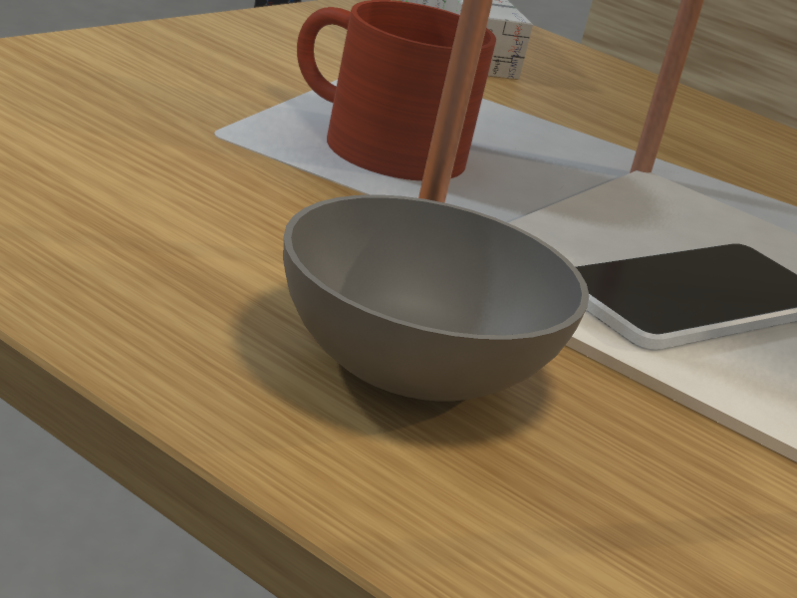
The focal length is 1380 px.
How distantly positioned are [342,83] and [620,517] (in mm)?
341

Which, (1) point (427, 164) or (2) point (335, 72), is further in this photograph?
(2) point (335, 72)

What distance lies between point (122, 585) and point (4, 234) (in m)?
1.25

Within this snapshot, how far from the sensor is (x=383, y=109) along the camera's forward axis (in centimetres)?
74.0

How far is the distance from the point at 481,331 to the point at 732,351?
124mm

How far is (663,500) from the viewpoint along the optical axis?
20.49 inches

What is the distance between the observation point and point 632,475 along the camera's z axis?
532 mm

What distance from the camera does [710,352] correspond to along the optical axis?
62.8 cm

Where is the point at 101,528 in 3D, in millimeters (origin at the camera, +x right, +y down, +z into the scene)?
(-401, 310, 1867)

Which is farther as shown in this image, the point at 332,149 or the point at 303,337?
the point at 332,149

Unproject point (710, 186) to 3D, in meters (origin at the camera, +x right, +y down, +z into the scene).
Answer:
(0.191, -0.069, 0.848)

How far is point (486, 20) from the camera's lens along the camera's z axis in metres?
0.60

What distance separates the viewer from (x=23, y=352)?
524 millimetres

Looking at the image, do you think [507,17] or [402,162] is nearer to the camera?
[402,162]

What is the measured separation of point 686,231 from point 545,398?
0.22m

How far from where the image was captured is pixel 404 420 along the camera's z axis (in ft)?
1.75

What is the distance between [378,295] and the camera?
601 millimetres
